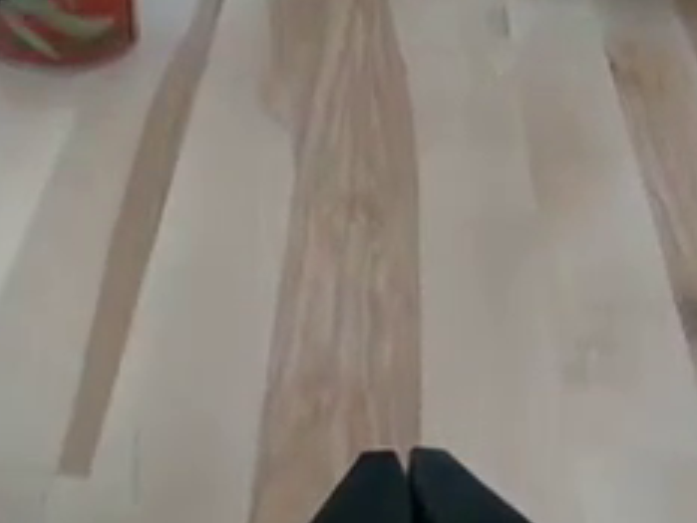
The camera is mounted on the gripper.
measured depth of the spot at (638,135) (cm) = 41.4
measured depth of the spot at (533,518) (cm) = 26.5
measured depth of the spot at (270,112) (cm) = 39.9
measured depth of the spot at (151,240) (cm) = 33.3
measured depth of the spot at (659,177) (cm) = 39.4
measured depth of the spot at (282,210) (cm) = 35.3
the spot at (533,518) / the spot at (282,210) distance (cm) = 14.6
